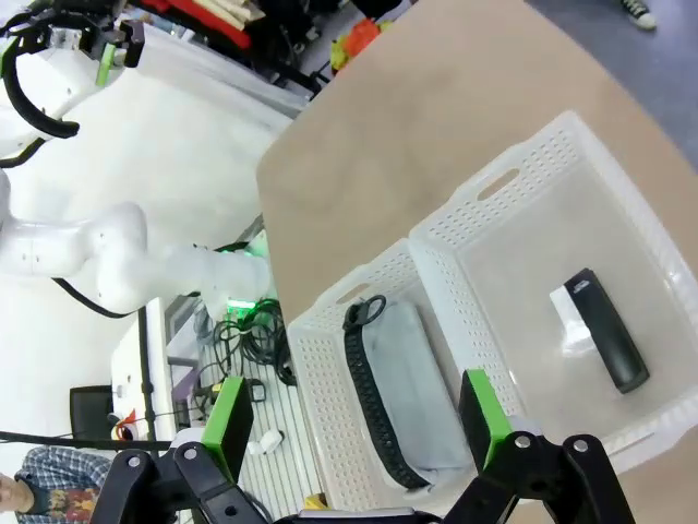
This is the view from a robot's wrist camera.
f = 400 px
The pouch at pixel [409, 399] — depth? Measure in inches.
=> 16.5in.
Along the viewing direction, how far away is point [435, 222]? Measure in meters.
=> 0.399m.
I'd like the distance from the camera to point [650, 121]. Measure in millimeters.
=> 308mm.
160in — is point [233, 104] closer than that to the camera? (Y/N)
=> Y.
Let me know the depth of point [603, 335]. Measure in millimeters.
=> 279mm.
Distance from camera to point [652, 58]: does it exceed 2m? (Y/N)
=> N.
